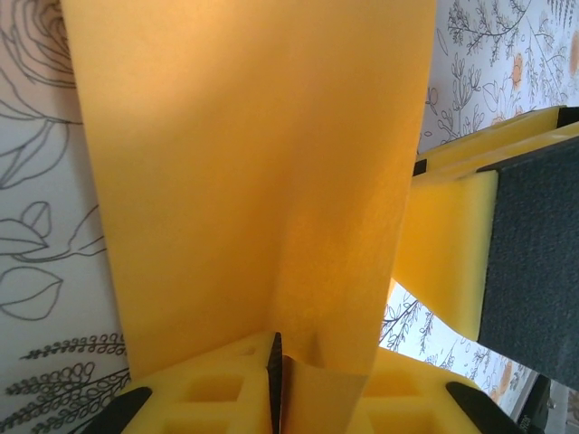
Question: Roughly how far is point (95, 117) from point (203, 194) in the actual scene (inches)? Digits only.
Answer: 1.0

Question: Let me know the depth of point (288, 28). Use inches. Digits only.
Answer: 3.2

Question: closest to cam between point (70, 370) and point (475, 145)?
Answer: point (70, 370)

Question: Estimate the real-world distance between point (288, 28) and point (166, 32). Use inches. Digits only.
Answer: 1.2

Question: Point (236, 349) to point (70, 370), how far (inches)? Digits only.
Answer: 1.2

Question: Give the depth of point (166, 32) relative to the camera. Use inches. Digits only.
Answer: 2.5

